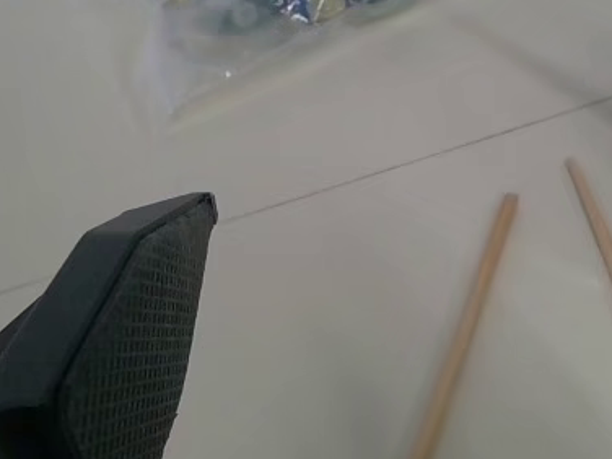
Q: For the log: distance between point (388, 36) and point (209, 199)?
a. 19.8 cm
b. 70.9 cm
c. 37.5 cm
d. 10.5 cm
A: c. 37.5 cm
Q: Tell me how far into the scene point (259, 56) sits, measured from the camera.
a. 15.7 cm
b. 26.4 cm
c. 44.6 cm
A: c. 44.6 cm
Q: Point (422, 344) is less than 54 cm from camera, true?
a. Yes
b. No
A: a. Yes
